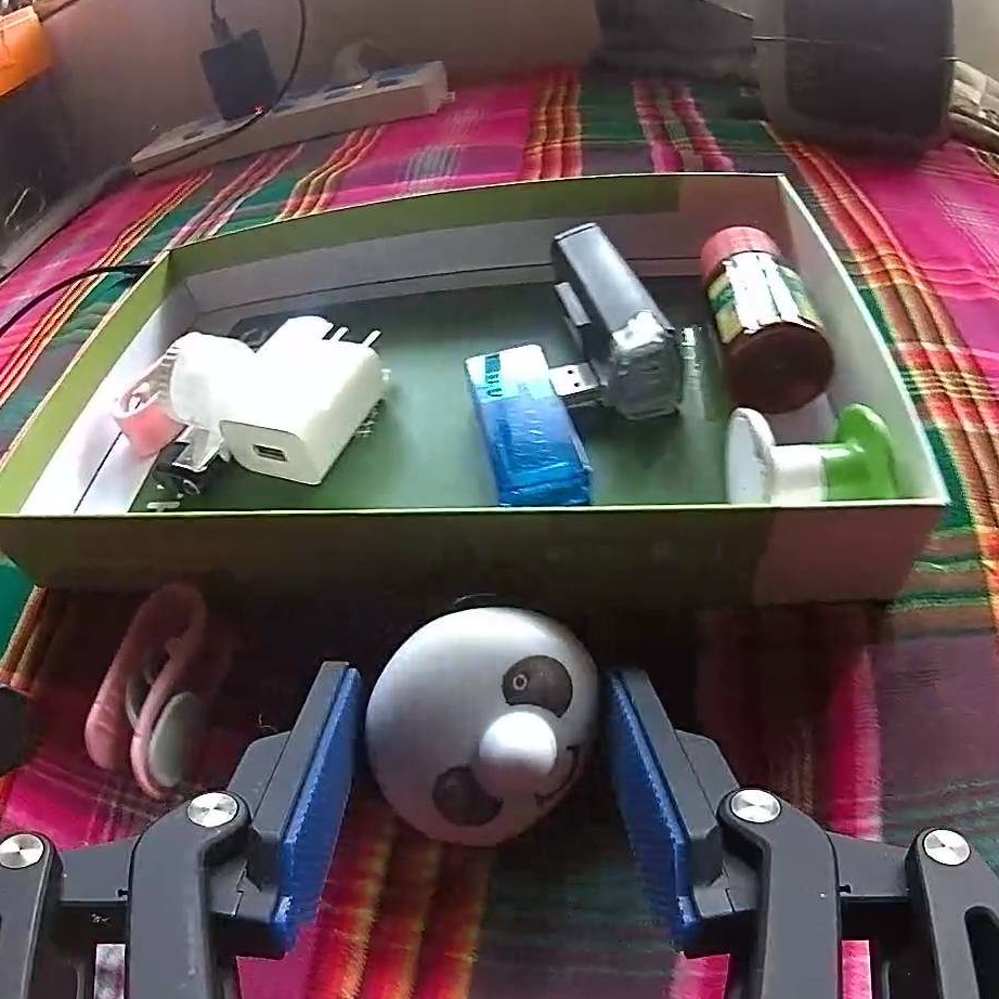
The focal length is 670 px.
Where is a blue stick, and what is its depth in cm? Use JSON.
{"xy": [528, 436], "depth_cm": 15.8}
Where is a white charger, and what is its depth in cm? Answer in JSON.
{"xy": [306, 419], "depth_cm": 17.0}
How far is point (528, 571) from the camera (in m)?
0.132
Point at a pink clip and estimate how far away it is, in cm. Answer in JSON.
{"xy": [154, 690], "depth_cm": 13.0}
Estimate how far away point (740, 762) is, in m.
0.117
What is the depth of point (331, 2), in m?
0.421
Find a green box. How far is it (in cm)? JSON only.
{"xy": [457, 533], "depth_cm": 12.5}
